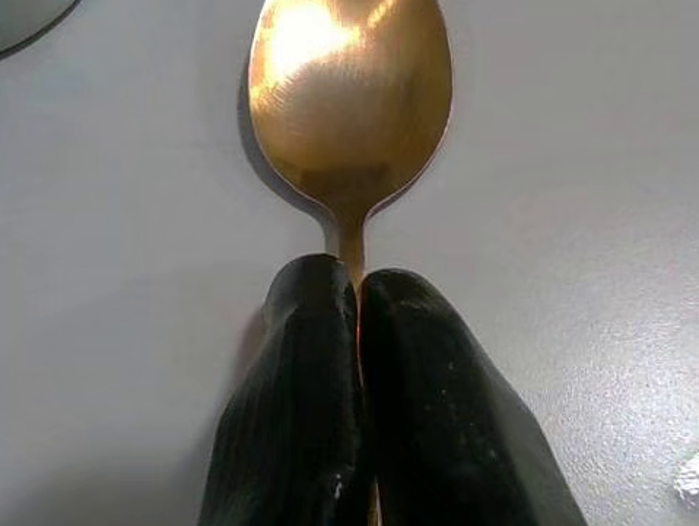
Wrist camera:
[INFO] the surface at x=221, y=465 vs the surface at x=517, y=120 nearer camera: the surface at x=221, y=465
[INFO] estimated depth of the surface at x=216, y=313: 114mm
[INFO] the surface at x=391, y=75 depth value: 117mm
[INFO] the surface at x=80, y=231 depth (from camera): 121mm
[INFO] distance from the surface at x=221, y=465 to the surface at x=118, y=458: 55mm
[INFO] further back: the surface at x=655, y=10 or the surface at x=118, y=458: the surface at x=655, y=10
